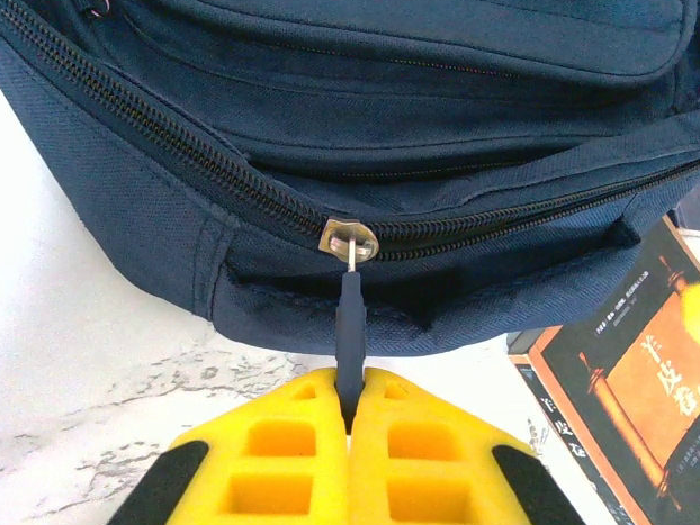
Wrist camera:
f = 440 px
Of point x=73, y=145 and point x=316, y=434, which lies nearer to the camera? Use a full sentence. Answer: When point x=73, y=145 and point x=316, y=434 are compared by distance to the camera, the closer is point x=316, y=434.
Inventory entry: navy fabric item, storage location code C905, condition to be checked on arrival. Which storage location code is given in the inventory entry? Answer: The storage location code given in the entry is C905.
How much distance separates the camera from point x=383, y=392? Use a full sentence. Answer: The range from the camera to point x=383, y=392 is 0.081 metres.
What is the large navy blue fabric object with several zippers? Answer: A bag.
i need the depth for the small silver metal slider at x=349, y=238
Use a full sentence. Answer: From the viewpoint of this photo, the small silver metal slider at x=349, y=238 is 0.098 metres away.
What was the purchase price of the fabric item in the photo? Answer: The photo cannot show that.
distance from camera to the student bag at x=380, y=161? Use a full sentence. Answer: Seen from the camera, the student bag at x=380, y=161 lies at a depth of 0.139 metres.
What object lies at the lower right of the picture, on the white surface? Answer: The object at the lower right is a book.
